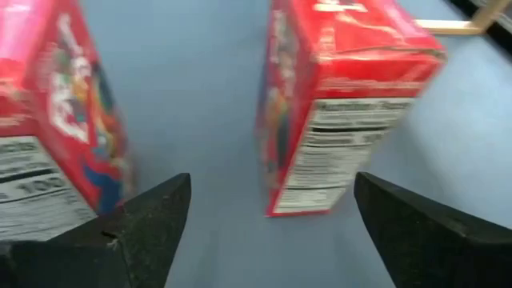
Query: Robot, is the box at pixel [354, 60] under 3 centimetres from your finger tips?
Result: No
